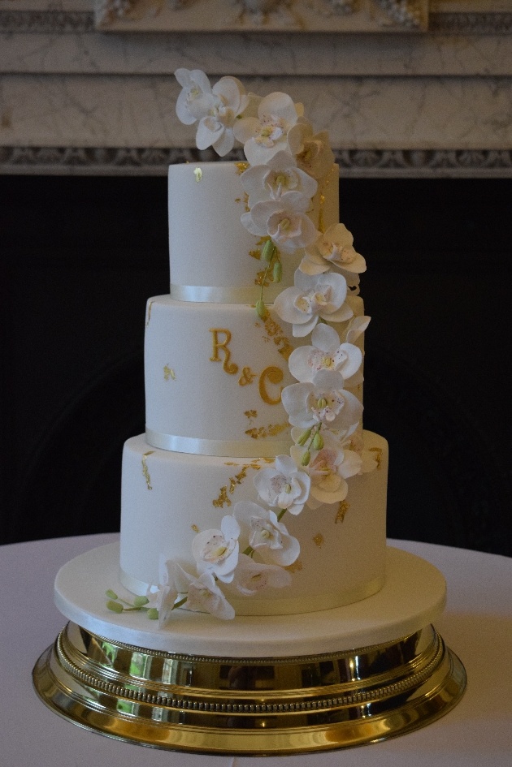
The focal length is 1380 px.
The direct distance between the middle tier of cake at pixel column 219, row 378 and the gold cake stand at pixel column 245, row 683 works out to 28 cm.
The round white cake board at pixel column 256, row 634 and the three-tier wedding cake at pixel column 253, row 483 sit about 13 cm from each other.
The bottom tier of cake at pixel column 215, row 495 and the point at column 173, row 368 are 13 cm apart.
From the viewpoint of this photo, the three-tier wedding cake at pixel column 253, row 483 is 124 cm away.
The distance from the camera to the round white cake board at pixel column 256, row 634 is 120 cm.
